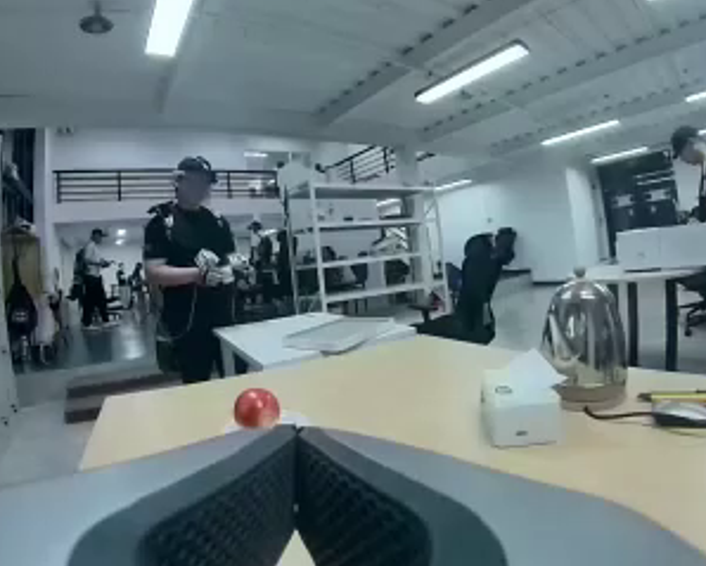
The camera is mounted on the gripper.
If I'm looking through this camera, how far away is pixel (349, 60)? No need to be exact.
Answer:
about 10 ft
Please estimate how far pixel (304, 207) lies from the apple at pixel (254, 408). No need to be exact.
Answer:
about 12 ft
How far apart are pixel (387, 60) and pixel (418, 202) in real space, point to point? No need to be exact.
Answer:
about 7 ft
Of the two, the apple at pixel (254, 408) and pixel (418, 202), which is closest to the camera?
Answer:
the apple at pixel (254, 408)
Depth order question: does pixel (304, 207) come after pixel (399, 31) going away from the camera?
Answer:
yes
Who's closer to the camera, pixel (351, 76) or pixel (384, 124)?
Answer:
pixel (351, 76)
